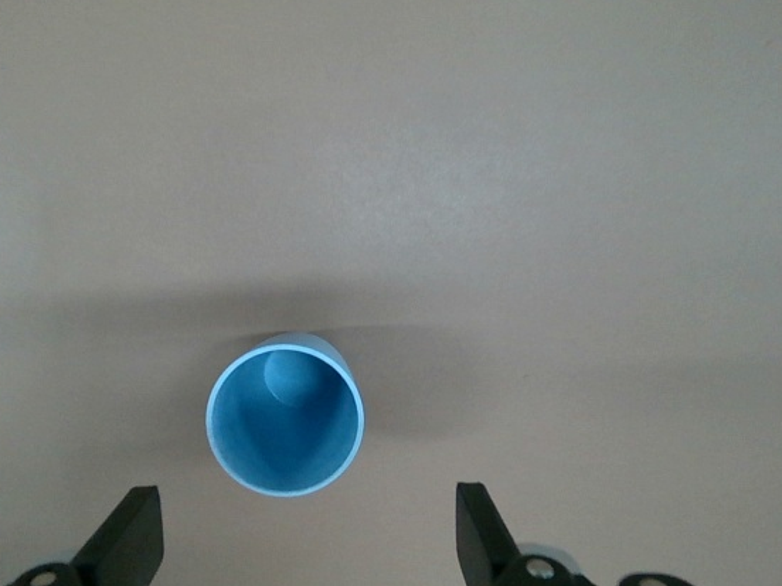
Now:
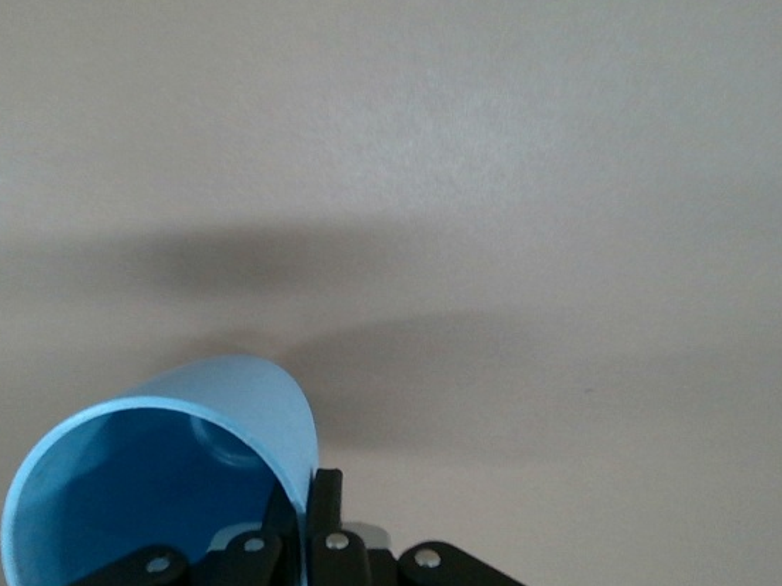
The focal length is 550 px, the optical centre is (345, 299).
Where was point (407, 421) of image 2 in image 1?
[394, 395]
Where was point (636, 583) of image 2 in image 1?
[564, 523]
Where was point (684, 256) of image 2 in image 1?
[588, 279]
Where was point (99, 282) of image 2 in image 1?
[177, 290]
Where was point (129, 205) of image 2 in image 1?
[201, 236]
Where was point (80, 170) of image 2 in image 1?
[168, 211]
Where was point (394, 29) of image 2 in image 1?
[388, 122]
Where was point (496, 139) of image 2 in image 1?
[456, 196]
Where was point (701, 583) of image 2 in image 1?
[612, 523]
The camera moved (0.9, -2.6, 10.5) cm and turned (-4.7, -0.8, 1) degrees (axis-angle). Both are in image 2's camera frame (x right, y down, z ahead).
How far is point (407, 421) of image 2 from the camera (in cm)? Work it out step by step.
In image 1: (394, 395)
Lens distortion: small
Without the rotation = (394, 395) rotated by (4.7, 0.8, -1) degrees = (402, 348)
Shift in y = 348 − 421 = -73 px
Pixels from centre = 348 − 299 = 49 px
Depth = (focal length × move down − pixels from centre × move ahead) ÷ shift = (550 × (-2.6) − 49 × 10.5) ÷ (-73) = (-1430 − 514.5) ÷ (-73) = -1944.5 ÷ (-73) = 26.6 cm
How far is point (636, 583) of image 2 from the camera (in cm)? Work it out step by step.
In image 1: (564, 523)
Lens distortion: small
Without the rotation = (564, 523) rotated by (4.7, 0.8, -1) degrees = (570, 469)
Shift in y = 469 − 583 = -114 px
Pixels from centre = 469 − 299 = 170 px
Depth = (focal length × move down − pixels from centre × move ahead) ÷ shift = (550 × (-2.6) − 170 × 10.5) ÷ (-114) = (-1430 − 1785) ÷ (-114) = -3215 ÷ (-114) = 28.2 cm
